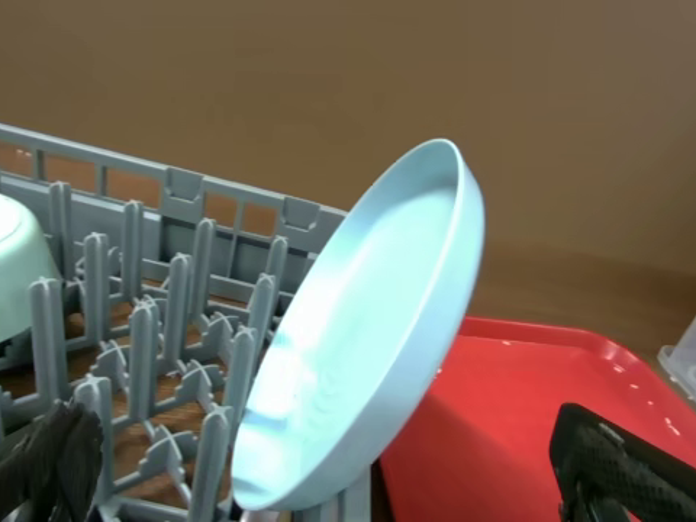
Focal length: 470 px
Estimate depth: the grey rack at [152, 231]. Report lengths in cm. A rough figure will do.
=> 39 centimeters.
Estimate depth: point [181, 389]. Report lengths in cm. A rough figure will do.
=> 29 centimeters.
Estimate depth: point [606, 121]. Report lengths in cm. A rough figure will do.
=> 62 centimeters.
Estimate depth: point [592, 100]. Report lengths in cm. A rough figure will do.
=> 60 centimeters.
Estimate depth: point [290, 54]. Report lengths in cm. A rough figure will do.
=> 53 centimeters.
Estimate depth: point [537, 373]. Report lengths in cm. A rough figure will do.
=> 43 centimeters.
